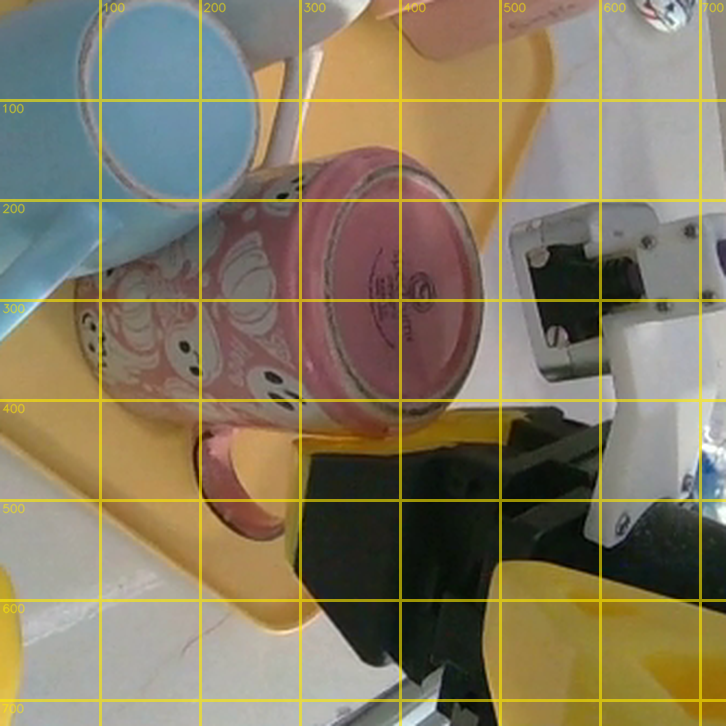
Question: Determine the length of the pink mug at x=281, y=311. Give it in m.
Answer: 0.134 metres

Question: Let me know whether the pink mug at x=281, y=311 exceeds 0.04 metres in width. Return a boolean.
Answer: true

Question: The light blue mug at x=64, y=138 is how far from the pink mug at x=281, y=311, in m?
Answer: 0.068 metres

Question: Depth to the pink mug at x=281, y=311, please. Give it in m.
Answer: 0.216 metres

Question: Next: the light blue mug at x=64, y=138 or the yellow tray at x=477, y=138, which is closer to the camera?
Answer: the light blue mug

